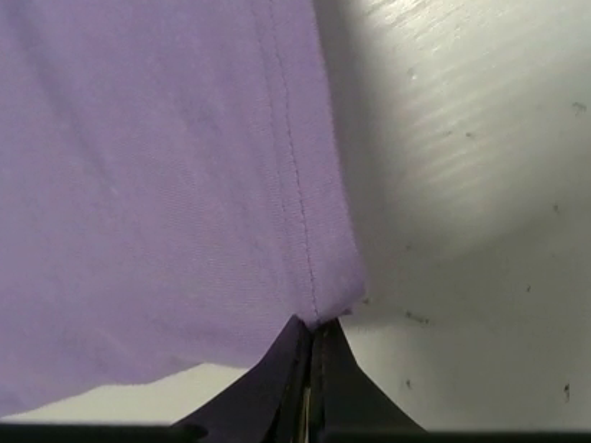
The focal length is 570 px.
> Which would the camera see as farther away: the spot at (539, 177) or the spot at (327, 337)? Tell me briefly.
It would be the spot at (539, 177).
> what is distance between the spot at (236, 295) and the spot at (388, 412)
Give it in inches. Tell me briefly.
4.4 inches
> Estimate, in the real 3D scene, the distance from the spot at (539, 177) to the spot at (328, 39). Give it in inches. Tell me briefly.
~2.7 inches
